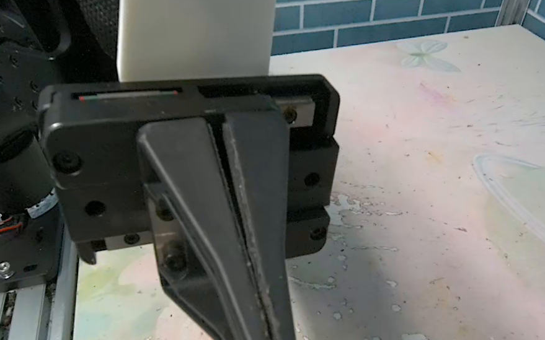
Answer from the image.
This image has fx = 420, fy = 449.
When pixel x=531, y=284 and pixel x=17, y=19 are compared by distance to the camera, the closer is pixel x=17, y=19.
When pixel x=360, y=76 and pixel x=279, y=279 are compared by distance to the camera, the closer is pixel x=279, y=279.
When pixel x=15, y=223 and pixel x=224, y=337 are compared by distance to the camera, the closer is pixel x=224, y=337.
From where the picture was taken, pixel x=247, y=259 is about 10.5 centimeters away.
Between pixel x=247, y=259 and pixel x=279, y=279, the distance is 0.9 centimeters.
